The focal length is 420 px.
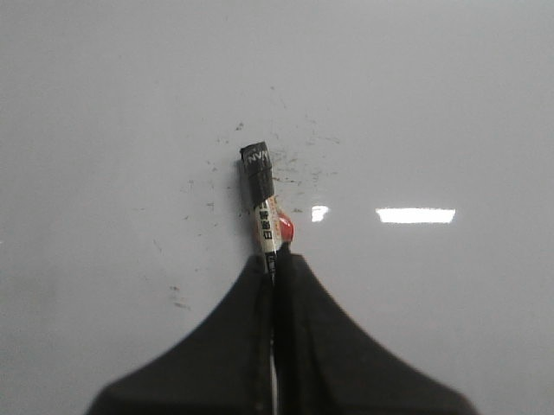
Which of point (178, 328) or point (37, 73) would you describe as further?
point (37, 73)

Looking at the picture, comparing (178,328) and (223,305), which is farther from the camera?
(178,328)

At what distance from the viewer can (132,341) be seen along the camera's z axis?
1.052 feet

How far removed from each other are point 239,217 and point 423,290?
0.497 ft

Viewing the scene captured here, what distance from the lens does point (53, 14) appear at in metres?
0.352

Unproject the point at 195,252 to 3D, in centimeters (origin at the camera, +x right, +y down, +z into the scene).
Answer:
(-6.4, 5.0, 33.0)

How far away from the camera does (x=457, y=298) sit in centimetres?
32.3

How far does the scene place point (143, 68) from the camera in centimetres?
34.8

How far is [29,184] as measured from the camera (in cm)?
33.5

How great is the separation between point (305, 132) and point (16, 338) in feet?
0.884

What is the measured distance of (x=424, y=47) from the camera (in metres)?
0.350

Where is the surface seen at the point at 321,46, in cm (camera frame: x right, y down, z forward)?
(3.6, -11.7, 35.1)

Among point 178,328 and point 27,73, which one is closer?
point 178,328

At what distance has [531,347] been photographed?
31.8cm

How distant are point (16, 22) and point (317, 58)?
248mm

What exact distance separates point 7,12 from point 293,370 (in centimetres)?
39.6

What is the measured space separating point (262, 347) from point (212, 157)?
27.2 cm

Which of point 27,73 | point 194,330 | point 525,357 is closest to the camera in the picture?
point 194,330

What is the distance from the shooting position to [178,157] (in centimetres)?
34.0

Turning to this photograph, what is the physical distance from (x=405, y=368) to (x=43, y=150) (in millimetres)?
345

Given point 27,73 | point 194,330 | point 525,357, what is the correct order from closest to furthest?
point 194,330
point 525,357
point 27,73

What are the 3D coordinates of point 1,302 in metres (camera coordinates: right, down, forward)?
(-0.209, 0.086, 0.323)

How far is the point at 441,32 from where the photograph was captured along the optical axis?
0.351m
